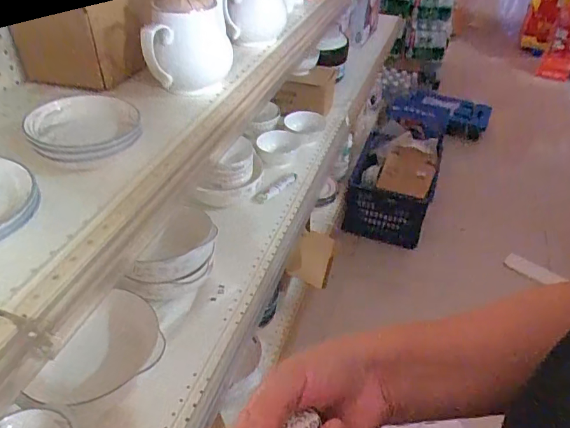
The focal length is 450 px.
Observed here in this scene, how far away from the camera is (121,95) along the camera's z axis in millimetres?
712

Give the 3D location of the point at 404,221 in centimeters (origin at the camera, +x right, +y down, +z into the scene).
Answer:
(55.5, 3.4, 208.6)

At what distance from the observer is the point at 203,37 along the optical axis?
2.211 ft

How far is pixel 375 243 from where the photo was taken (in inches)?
83.37

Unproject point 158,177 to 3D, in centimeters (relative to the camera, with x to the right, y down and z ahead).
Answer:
(-15.7, -4.5, 55.8)

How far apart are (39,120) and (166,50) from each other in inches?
7.73

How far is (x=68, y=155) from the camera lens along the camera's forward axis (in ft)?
1.760

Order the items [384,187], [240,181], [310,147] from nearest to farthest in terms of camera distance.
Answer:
1. [240,181]
2. [310,147]
3. [384,187]

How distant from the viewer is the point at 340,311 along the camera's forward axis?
5.293 feet

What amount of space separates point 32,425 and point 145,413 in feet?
0.548

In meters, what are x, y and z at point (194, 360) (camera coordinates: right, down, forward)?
(-0.164, 0.265, 0.813)

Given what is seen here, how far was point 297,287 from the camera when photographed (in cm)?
149.3

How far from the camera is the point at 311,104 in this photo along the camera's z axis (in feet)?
5.525

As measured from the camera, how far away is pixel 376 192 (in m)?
2.069

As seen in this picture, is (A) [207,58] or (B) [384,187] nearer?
(A) [207,58]

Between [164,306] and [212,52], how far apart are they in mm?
491

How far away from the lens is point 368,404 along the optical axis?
1.055ft

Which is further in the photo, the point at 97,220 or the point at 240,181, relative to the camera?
the point at 240,181

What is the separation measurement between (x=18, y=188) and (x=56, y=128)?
0.128 metres

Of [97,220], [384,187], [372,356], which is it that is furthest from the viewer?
[384,187]

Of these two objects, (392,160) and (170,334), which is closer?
(170,334)

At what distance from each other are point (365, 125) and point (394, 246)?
0.623 m

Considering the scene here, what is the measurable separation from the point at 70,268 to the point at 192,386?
1.399 ft
